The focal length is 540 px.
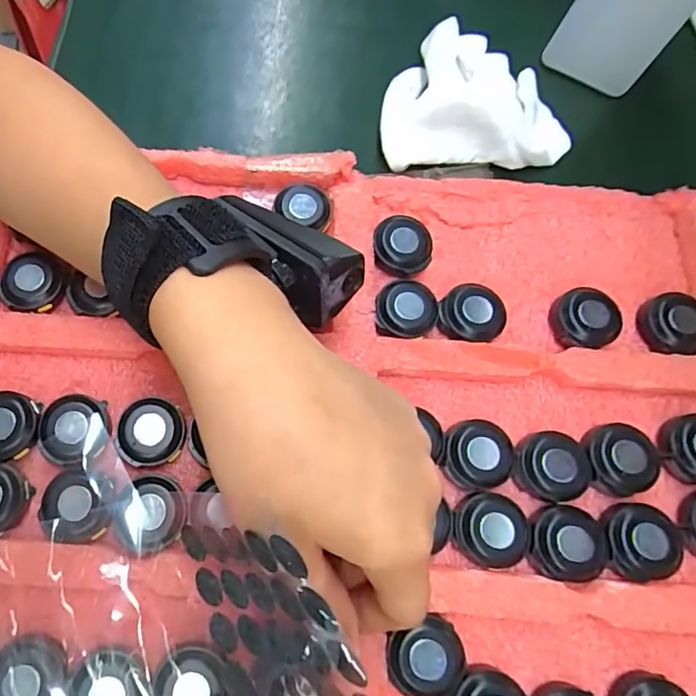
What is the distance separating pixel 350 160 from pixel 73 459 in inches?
7.83

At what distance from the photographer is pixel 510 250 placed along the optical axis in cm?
29.8

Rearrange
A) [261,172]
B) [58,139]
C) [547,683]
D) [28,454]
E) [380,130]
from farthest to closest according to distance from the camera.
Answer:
[380,130]
[261,172]
[547,683]
[28,454]
[58,139]

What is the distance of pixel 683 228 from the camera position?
1.037 ft

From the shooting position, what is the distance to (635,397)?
28.7 cm

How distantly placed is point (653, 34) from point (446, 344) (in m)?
0.21

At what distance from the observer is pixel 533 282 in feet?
0.97

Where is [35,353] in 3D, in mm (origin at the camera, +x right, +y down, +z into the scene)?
(-146, 3, 231)

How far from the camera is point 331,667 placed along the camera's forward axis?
0.16 meters

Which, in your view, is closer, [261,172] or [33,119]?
[33,119]

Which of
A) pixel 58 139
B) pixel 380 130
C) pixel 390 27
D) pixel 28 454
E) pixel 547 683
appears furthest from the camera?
pixel 390 27

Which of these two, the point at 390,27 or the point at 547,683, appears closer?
the point at 547,683

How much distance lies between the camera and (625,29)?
32.7 centimetres

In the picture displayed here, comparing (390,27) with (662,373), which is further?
(390,27)

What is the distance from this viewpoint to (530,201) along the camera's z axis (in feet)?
1.01

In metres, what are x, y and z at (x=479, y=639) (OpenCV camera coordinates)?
(0.049, 0.116, 0.240)

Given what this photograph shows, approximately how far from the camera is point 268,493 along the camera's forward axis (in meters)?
0.15

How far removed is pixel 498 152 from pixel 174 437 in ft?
0.77

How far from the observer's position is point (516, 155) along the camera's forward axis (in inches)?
12.58

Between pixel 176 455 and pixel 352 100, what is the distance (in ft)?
0.75

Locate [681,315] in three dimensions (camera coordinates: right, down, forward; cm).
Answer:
(15.1, -1.7, 29.2)

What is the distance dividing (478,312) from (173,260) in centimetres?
15.8

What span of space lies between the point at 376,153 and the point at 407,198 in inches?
1.76
